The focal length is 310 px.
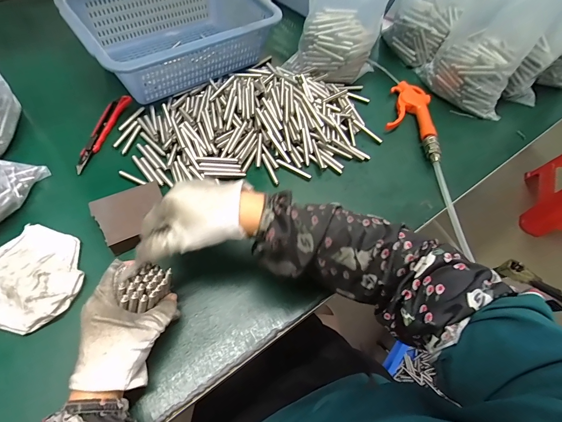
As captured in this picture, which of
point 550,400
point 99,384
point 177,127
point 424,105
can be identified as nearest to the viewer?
point 550,400

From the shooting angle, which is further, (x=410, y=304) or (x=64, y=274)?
(x=64, y=274)

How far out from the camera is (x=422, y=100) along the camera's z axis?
0.58m

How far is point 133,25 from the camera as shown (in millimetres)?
588

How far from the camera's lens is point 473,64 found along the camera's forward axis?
547 mm

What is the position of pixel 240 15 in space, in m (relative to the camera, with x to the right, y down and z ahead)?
(-0.078, -0.376, 0.592)

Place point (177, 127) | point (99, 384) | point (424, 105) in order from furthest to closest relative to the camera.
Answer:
point (424, 105), point (177, 127), point (99, 384)

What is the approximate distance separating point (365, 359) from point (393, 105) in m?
0.46

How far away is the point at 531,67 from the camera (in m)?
0.58

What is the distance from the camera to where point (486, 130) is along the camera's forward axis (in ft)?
1.98

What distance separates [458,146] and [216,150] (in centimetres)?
53.6

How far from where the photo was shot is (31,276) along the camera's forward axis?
13.05 inches

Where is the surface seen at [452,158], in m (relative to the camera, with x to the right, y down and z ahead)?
(0.406, -0.124, 0.732)

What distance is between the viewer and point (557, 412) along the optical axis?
6.47 inches

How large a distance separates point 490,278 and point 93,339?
0.34m

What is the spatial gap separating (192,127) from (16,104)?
253mm

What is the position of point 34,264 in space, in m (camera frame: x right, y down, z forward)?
(-0.277, 0.060, 0.347)

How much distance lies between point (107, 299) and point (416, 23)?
68.8 centimetres

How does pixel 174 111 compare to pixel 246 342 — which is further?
pixel 174 111

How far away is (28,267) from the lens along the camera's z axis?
0.34 metres

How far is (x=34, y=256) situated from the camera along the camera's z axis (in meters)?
0.35

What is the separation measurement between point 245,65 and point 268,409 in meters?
0.58

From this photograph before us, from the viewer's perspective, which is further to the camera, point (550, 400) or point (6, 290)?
point (6, 290)
